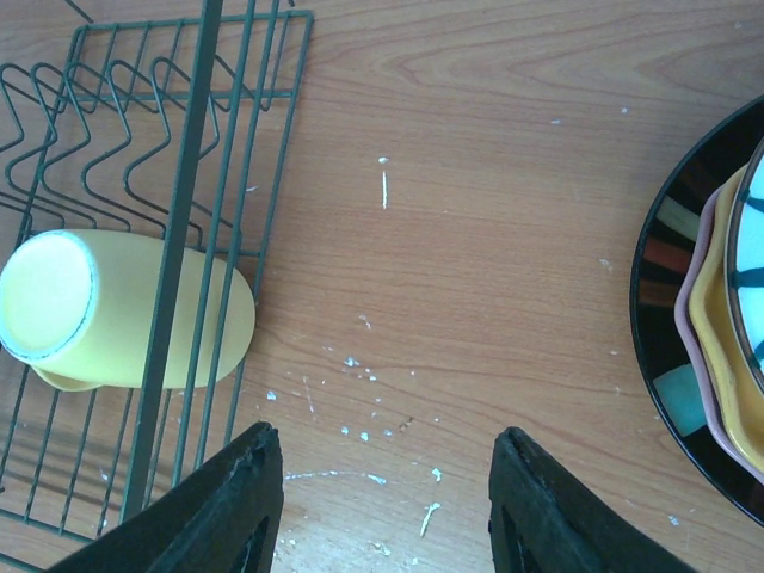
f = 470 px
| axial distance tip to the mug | 0.10m |
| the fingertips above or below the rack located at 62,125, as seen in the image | Below |
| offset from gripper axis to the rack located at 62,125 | Left by 0.26m, up by 0.01m |
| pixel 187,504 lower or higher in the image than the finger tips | Lower |
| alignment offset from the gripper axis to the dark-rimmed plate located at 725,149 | Right by 0.16m, up by 0.03m |
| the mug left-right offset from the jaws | Left by 0.13m |
